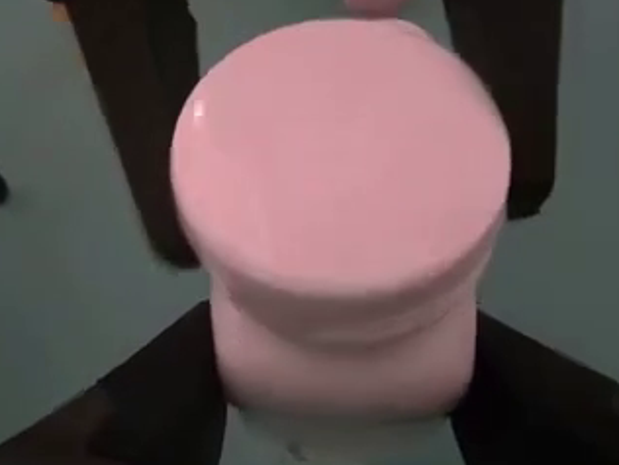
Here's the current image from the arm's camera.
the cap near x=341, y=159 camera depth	69 mm.
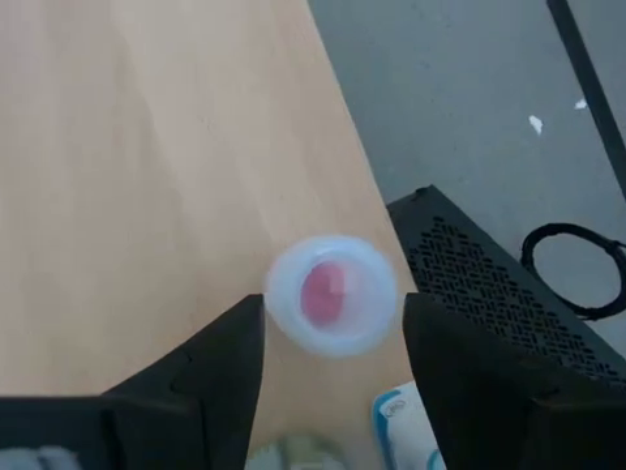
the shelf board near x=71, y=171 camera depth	157 mm.
